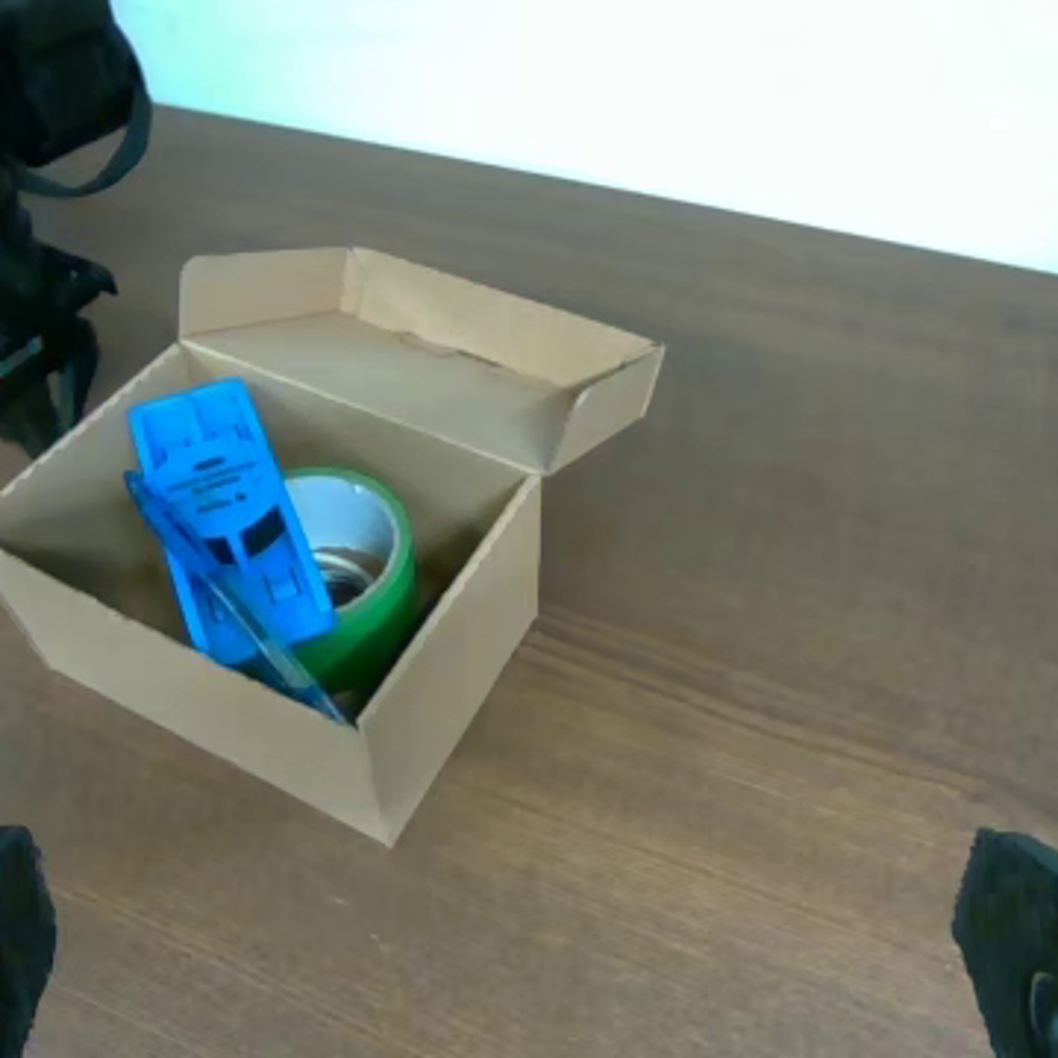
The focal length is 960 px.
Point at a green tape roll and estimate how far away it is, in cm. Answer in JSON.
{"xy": [354, 515], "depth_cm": 43.2}
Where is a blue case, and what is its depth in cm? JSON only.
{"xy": [204, 451], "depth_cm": 40.2}
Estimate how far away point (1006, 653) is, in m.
0.45
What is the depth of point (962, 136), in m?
0.62
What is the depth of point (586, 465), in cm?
53.7
